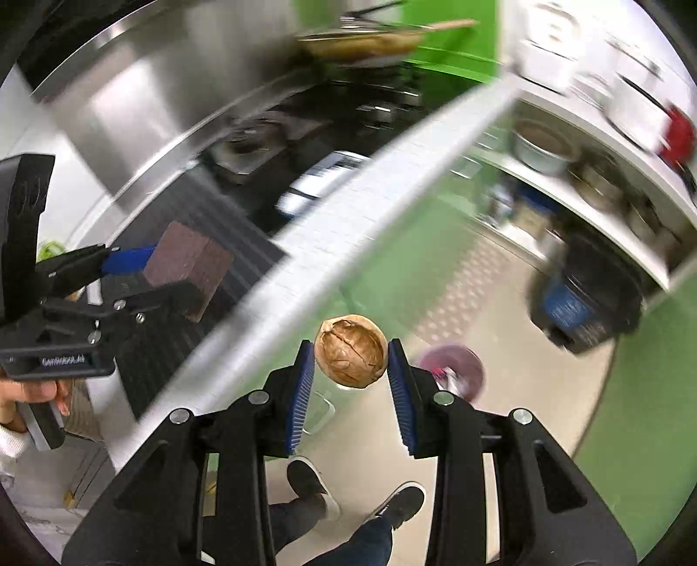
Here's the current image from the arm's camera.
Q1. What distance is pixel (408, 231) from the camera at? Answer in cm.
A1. 43 centimetres.

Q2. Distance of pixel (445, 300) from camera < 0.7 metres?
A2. No

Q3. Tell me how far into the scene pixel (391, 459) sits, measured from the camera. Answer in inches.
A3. Roughly 32 inches from the viewpoint.

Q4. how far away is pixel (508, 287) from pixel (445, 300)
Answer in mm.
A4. roughly 311 millimetres

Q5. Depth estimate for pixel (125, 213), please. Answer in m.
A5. Close to 0.46 metres.

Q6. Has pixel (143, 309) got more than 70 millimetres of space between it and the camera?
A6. Yes

